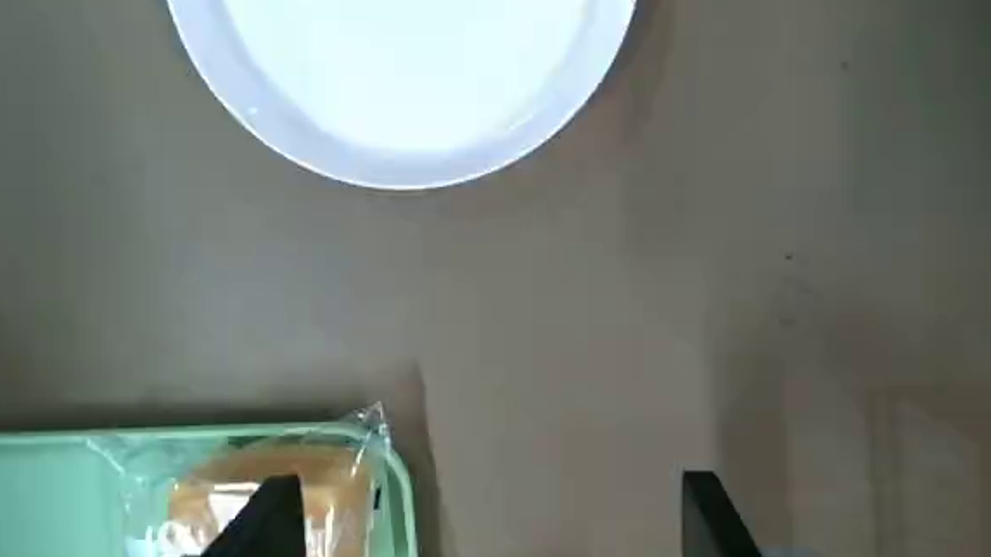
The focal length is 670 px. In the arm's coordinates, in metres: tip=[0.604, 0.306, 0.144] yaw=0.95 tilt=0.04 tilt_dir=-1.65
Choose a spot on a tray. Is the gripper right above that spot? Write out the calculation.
Tray: at (51, 518)
Going straight down, the gripper lands at: (528, 326)
Error right in the picture ≈ -0.225 m
Error up in the picture ≈ -0.092 m
Picture right, in the arm's axes = (cos(yaw), sin(yaw)) = (cos(0.95), sin(0.95)) = (0.582, 0.813)
Picture up, in the arm's axes = (-sin(yaw), cos(yaw)) = (-0.813, 0.582)
Move = error right * picture right + error up * picture up = -0.225 * (0.582, 0.813) + (-0.092) * (-0.813, 0.582) = (-0.056, -0.236) m
Goal = tip + move = (0.604, 0.306) + (-0.056, -0.236) = (0.548, 0.070) m
Distance to move = sqrt((-0.056)^2 + (-0.236)^2) = 0.243 m
Lined up (within 0.02 m)? 0.243 >= 0.02, so no
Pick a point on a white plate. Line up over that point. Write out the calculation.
White plate: at (403, 0)
Going straight down, the gripper lands at: (528, 326)
Error right in the picture ≈ -0.050 m
Error up in the picture ≈ 0.137 m
Picture right, in the arm's axes = (cos(yaw), sin(yaw)) = (cos(0.95), sin(0.95)) = (0.582, 0.813)
Picture up, in the arm's axes = (-sin(yaw), cos(yaw)) = (-0.813, 0.582)
Move = error right * picture right + error up * picture up = -0.050 * (0.582, 0.813) + 0.137 * (-0.813, 0.582) = (-0.140, 0.039) m
Goal = tip + move = (0.604, 0.306) + (-0.140, 0.039) = (0.464, 0.345) m
Distance to move = sqrt((-0.140)^2 + 0.039^2) = 0.145 m
Lined up before the move (within 0.02 m)? 0.145 >= 0.02, so no
